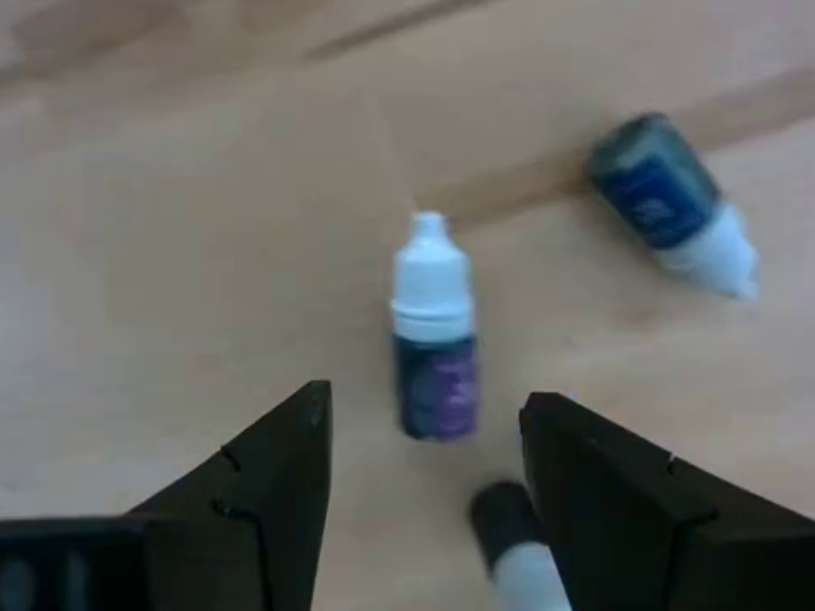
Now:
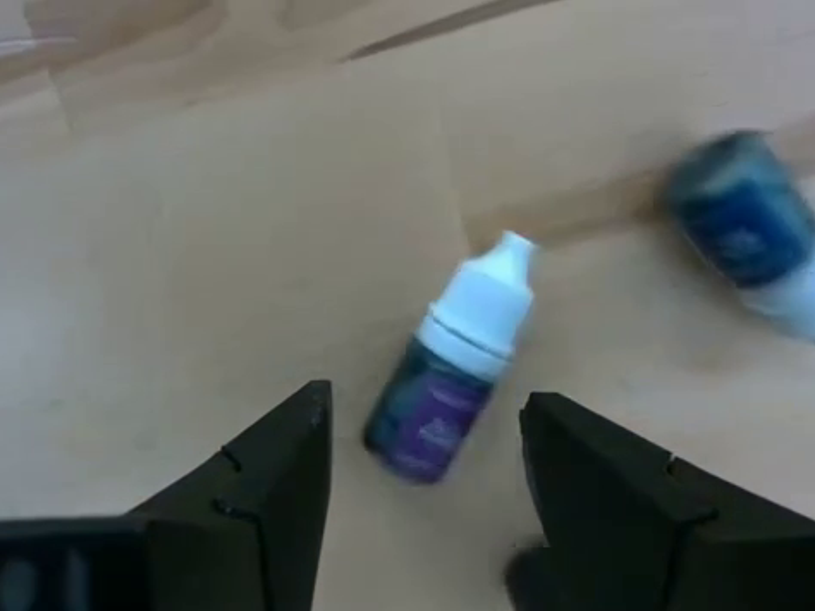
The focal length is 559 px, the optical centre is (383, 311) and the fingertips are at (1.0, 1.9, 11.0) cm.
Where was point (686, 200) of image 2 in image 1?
[605, 174]
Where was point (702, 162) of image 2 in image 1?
[619, 141]
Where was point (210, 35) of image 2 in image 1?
[178, 43]
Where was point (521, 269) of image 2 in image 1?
[451, 247]
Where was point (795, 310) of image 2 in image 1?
[702, 267]
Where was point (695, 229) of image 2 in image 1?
[615, 199]
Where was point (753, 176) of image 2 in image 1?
[660, 152]
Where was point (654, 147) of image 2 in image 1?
[577, 129]
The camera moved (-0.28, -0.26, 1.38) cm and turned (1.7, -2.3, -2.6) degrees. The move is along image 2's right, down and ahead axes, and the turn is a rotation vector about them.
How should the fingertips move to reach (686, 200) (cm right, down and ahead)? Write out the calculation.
In image 1: (605, 174)
Lens distortion: small
Without the rotation = (605, 174) rotated by (-1.7, 2.3, 2.6) degrees = (636, 200)
Parallax in x = 636 - 686 = -50 px
Pixels from centre = 636 - 383 = 253 px
Depth = (focal length · move right - pixels from centre · move ahead) / parallax = (559 · (-0.28) - 253 · 1.38) / (-50) = (-156.52 - 349.14) / (-50) = -505.66 / (-50) = 10.1 cm
Right of the camera = (x - centre x) · depth / focal length = (686 - 383) · 10.1 / 559 = 5.5 cm
Down from the camera = (y - centre y) · depth / focal length = (200 - 311) · 10.1 / 559 = -2.0 cm
From the fingertips = (right, down, depth) - fingertips = (5.5, -2.0, 10.1) - (1.0, 1.9, 11.0) = (4.5, -3.9, -0.9) cm
Between the fingers? no
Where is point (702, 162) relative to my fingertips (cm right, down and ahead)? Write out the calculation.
In image 1: (619, 141)
Lens distortion: small
Without the rotation = (619, 141) rotated by (-1.7, 2.3, 2.6) degrees = (651, 167)
Parallax in x = 651 - 702 = -51 px
Pixels from centre = 651 - 383 = 268 px
Depth = (focal length · move right - pixels from centre · move ahead) / parallax = (559 · (-0.28) - 268 · 1.38) / (-51) = (-156.52 - 369.84) / (-51) = -526.36 / (-51) = 10.3 cm
Right of the camera = (x - centre x) · depth / focal length = (702 - 383) · 10.3 / 559 = 5.9 cm
Down from the camera = (y - centre y) · depth / focal length = (162 - 311) · 10.3 / 559 = -2.7 cm
From the fingertips = (right, down, depth) - fingertips = (5.9, -2.7, 10.3) - (1.0, 1.9, 11.0) = (4.9, -4.6, -0.7) cm
Between the fingers? no
